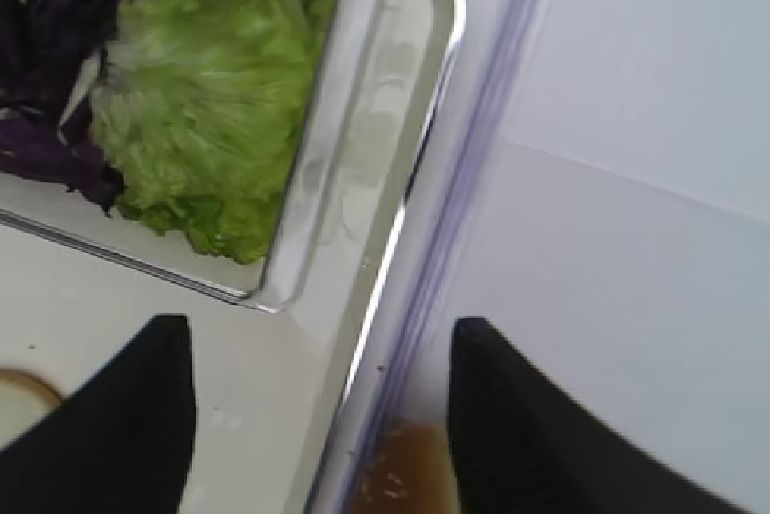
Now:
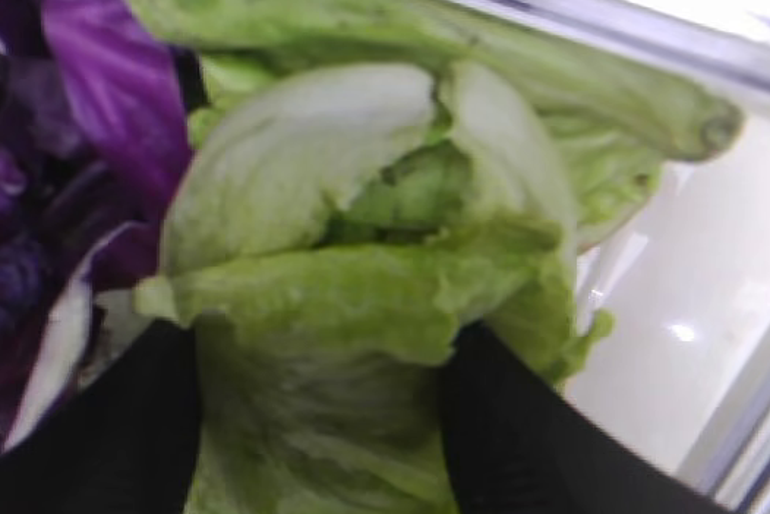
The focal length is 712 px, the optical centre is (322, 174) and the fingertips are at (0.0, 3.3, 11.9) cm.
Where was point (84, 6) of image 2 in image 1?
out of view
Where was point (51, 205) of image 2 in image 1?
[85, 11]
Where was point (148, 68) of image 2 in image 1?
out of view
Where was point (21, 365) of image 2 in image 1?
[69, 85]
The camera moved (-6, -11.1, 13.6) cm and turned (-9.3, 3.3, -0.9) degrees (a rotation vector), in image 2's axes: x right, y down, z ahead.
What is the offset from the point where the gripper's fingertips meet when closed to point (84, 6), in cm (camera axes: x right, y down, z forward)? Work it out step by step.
Same point in image 1: out of view, so can't triangulate
Estimated depth ~ 10.5 cm
Right of the camera = (x - centre x) * depth / focal length = (84 - 322) * 10.5 / 712 = -3.5 cm
Down from the camera = (y - centre y) * depth / focal length = (6 - 174) * 10.5 / 712 = -2.5 cm
From the fingertips = (right, down, depth) - fingertips = (-3.5, -2.5, 10.5) - (0.0, 3.3, 11.9) = (-3.5, -5.8, -1.4) cm
Between the fingers? no
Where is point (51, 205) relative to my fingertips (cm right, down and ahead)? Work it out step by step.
Same point in image 1: (85, 11)
Lens distortion: small
With the camera's turn undone = (85, 11) rotated by (9.3, -3.3, 0.9) degrees = (28, -126)
Shift in y = -126 - 205 = -331 px
Pixels from centre = -126 - 174 = -300 px
Depth = (focal length * move down - pixels from centre * move ahead) / shift = (712 * (-11.1) - (-300) * 13.6) / (-331) = (-7903.2 - (-4080)) / (-331) = -3823.2 / (-331) = 11.6 cm
Right of the camera = (x - centre x) * depth / focal length = (51 - 322) * 11.6 / 712 = -4.4 cm
Down from the camera = (y - centre y) * depth / focal length = (205 - 174) * 11.6 / 712 = 0.5 cm
From the fingertips = (right, down, depth) - fingertips = (-4.4, 0.5, 11.6) - (0.0, 3.3, 11.9) = (-4.4, -2.8, -0.3) cm
Between the fingers? no
